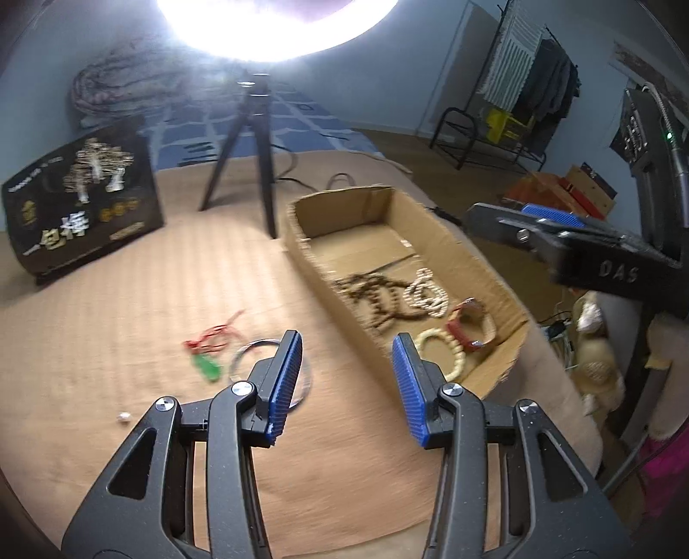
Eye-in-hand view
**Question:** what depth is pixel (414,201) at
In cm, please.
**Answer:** 33.6

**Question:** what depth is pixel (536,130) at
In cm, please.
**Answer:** 165.3

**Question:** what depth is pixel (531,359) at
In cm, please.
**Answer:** 28.4

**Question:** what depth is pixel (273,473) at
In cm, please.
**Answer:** 15.7

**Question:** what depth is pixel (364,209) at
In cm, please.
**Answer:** 35.3

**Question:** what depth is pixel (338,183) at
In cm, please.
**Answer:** 44.0

